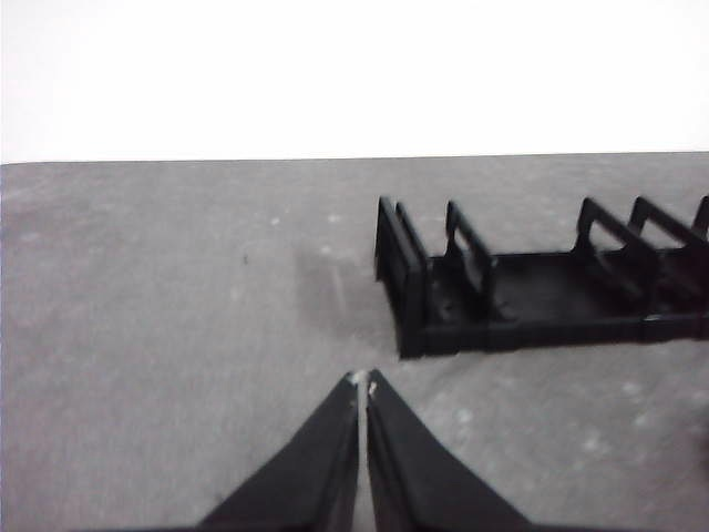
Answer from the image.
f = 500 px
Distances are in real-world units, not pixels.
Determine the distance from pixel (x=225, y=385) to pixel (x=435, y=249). around 0.256 m
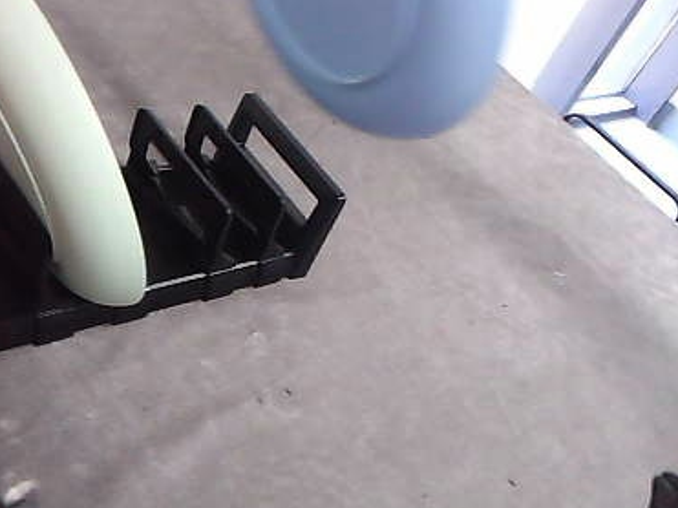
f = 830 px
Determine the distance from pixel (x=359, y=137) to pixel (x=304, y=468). around 0.403 m
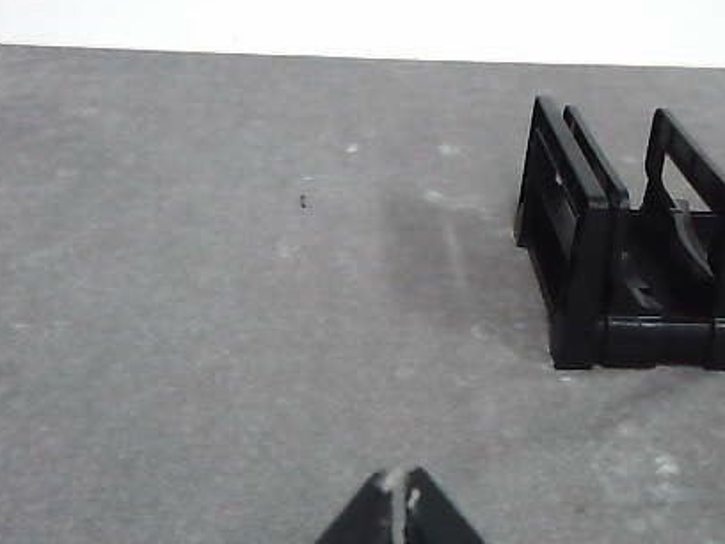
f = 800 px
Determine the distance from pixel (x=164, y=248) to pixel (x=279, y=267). around 0.062 m
